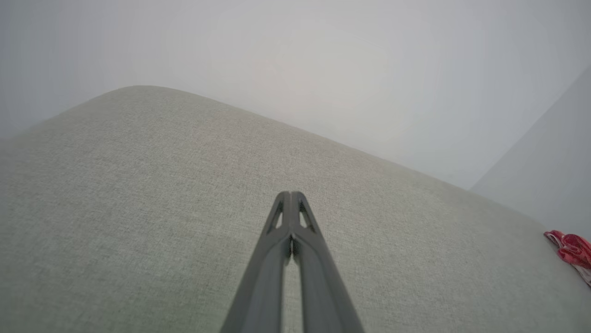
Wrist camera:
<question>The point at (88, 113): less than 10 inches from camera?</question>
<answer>No</answer>
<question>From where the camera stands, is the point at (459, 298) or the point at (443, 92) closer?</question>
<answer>point at (459, 298)</answer>
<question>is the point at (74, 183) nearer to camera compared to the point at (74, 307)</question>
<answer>No</answer>
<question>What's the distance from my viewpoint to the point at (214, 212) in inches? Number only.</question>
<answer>8.9</answer>
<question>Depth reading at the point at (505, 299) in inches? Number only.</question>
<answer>9.6</answer>
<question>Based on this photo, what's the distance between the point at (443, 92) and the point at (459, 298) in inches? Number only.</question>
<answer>20.9</answer>
